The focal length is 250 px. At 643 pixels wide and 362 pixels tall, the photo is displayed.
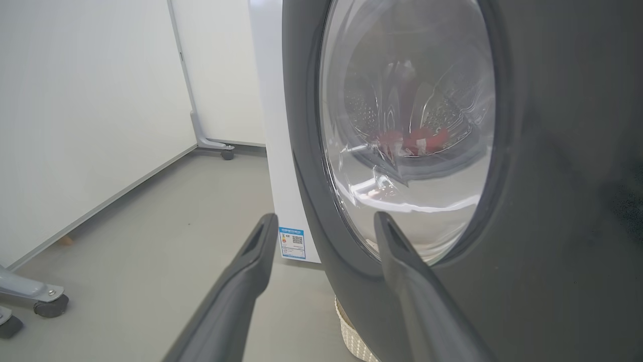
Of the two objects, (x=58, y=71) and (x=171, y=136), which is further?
(x=171, y=136)

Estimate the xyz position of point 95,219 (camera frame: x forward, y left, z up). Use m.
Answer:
(0.828, 0.773, -0.141)

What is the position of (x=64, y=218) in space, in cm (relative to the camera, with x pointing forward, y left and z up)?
(70.8, 76.2, -11.8)

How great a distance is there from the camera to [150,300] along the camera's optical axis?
567mm

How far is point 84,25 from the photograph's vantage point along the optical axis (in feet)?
2.151

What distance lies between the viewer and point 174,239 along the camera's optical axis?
0.743 m

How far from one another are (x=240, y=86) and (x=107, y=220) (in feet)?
2.246

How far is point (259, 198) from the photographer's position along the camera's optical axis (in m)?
0.919

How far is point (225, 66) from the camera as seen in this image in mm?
983

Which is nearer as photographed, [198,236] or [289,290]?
[289,290]

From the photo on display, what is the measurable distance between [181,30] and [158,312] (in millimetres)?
986

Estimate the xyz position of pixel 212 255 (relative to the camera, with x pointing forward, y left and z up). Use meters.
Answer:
(0.688, 0.298, -0.216)

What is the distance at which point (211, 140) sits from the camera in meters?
1.193

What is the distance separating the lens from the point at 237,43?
3.036 ft

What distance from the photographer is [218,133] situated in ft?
3.818

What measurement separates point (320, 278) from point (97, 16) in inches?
38.66

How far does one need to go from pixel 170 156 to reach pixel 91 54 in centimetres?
46.4

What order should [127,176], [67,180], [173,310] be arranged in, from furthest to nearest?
[127,176], [67,180], [173,310]

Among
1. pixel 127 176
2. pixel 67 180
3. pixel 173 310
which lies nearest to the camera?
pixel 173 310

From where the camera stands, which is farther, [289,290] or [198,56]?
[198,56]

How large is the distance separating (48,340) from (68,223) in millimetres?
372

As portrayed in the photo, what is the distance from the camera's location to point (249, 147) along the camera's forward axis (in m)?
1.251

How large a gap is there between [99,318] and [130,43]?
824 millimetres
